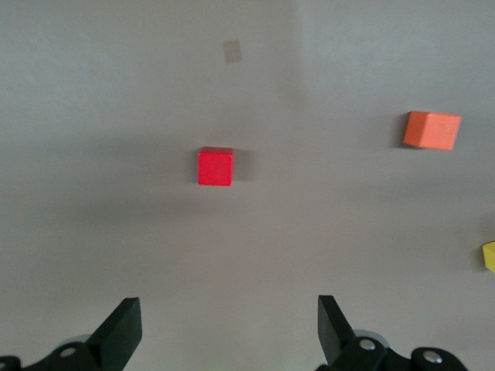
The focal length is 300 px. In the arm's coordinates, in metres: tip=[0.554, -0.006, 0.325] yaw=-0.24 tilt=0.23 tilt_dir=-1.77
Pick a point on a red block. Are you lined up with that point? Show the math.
Red block: at (215, 160)
Spot straight below the gripper: (240, 163)
Offset right in the image ≈ -0.035 m
Offset up in the image ≈ 0.015 m
Image right, in the arm's axes = (cos(yaw), sin(yaw)) = (cos(-0.24), sin(-0.24)) = (0.971, -0.238)
Image up, in the arm's axes = (-sin(yaw), cos(yaw)) = (0.238, 0.971)
Move = offset right · image right + offset up · image up = -0.035 · (0.971, -0.238) + 0.015 · (0.238, 0.971) = (-0.030, 0.023) m
New position = tip + move = (0.554, -0.006) + (-0.030, 0.023) = (0.524, 0.017) m
Length of the move = √((-0.030)² + 0.023²) = 0.038 m
Lined up (within 0.02 m)? 0.038 ≥ 0.02, so no
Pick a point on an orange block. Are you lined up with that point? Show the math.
Orange block: at (430, 129)
Spot straight below the gripper: (240, 163)
Offset right in the image ≈ 0.271 m
Offset up in the image ≈ 0.053 m
Image right, in the arm's axes = (cos(yaw), sin(yaw)) = (cos(-0.24), sin(-0.24)) = (0.971, -0.238)
Image up, in the arm's axes = (-sin(yaw), cos(yaw)) = (0.238, 0.971)
Move = offset right · image right + offset up · image up = 0.271 · (0.971, -0.238) + 0.053 · (0.238, 0.971) = (0.276, -0.013) m
New position = tip + move = (0.554, -0.006) + (0.276, -0.013) = (0.830, -0.019) m
Length of the move = √(0.276² + (-0.013)²) = 0.276 m
Lined up (within 0.02 m)? 0.276 ≥ 0.02, so no
